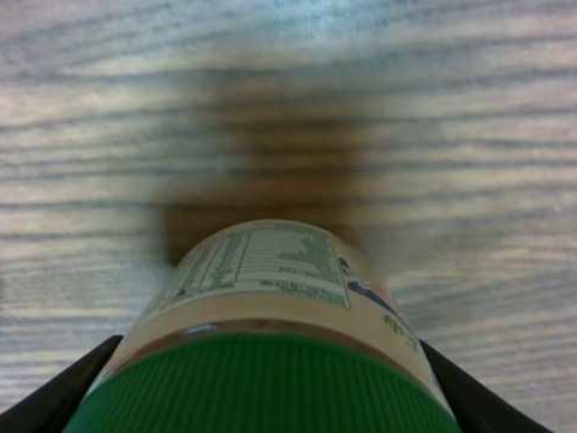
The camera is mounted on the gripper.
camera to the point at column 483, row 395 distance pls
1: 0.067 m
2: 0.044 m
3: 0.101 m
1

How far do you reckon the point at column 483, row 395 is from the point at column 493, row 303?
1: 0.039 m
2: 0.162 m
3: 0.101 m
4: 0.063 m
4

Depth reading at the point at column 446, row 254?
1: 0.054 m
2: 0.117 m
2

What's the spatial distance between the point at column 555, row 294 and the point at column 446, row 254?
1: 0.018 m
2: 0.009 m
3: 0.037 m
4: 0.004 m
3

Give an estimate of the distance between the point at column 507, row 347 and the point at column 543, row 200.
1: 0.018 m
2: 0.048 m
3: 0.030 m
2

